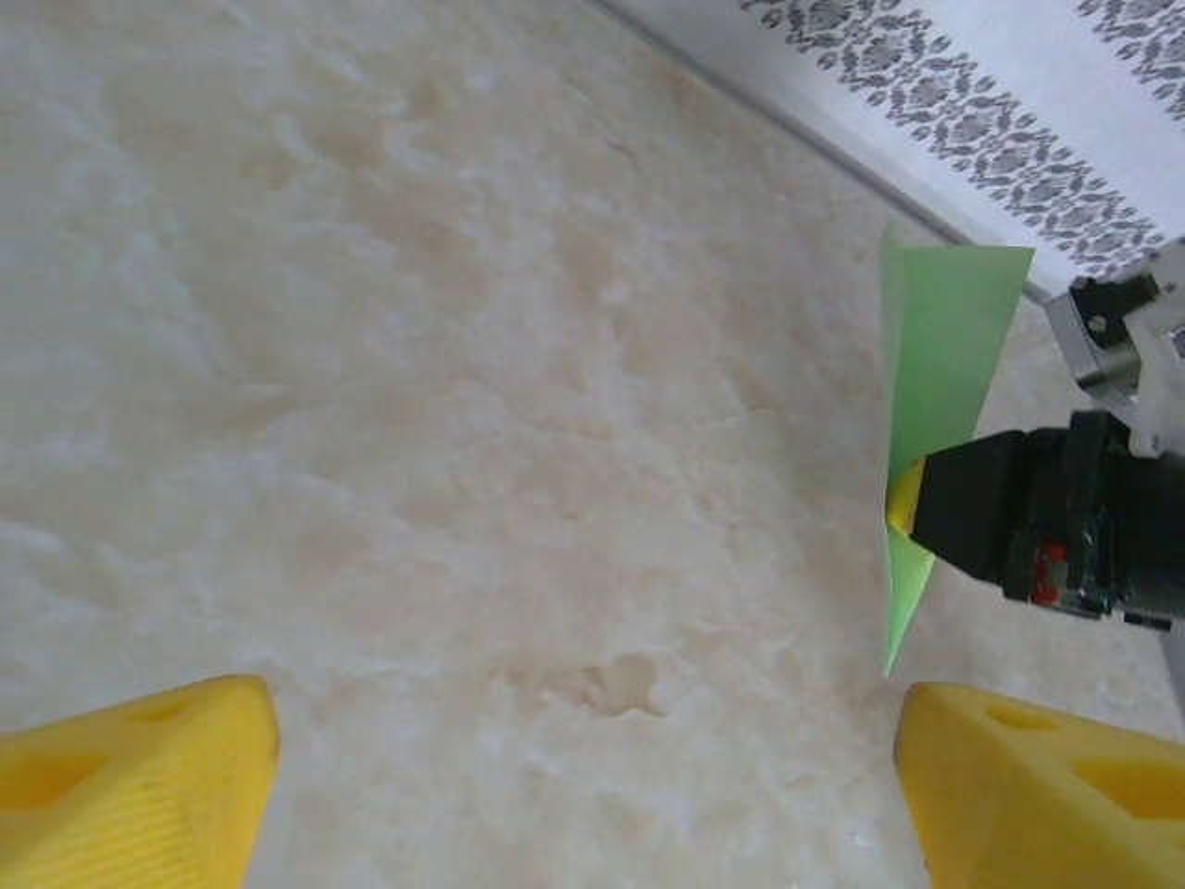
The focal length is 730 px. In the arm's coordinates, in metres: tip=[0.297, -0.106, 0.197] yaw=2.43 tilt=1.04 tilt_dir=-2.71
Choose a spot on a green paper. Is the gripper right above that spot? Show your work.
Green paper: at (948, 297)
Going straight down, the gripper lands at: (251, 760)
Offset right in the image ≈ 0.219 m
Offset up in the image ≈ 0.187 m
Image right, in the arm's axes = (cos(yaw), sin(yaw)) = (cos(2.43), sin(2.43)) = (-0.757, 0.653)
Image up, in the arm's axes = (-sin(yaw), cos(yaw)) = (-0.653, -0.757)
Move = offset right * image right + offset up * image up = 0.219 * (-0.757, 0.653) + 0.187 * (-0.653, -0.757) = (-0.288, 0.001) m
Target = tip + move = (0.297, -0.106) + (-0.288, 0.001) = (0.009, -0.105) m
Length of the move = sqrt((-0.288)^2 + 0.001^2) = 0.288 m
Lined up (within 0.02 m)? 0.288 >= 0.02, so no
